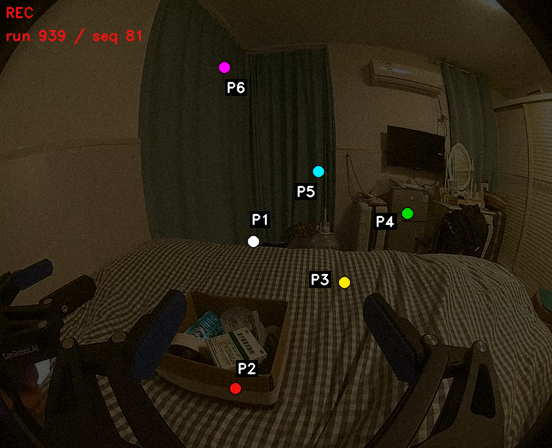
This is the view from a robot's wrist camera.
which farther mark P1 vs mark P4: mark P1
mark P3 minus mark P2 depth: 32.7 centimetres
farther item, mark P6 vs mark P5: mark P5
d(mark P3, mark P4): 161.7 centimetres
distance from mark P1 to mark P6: 194.3 centimetres
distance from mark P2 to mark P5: 234.6 centimetres
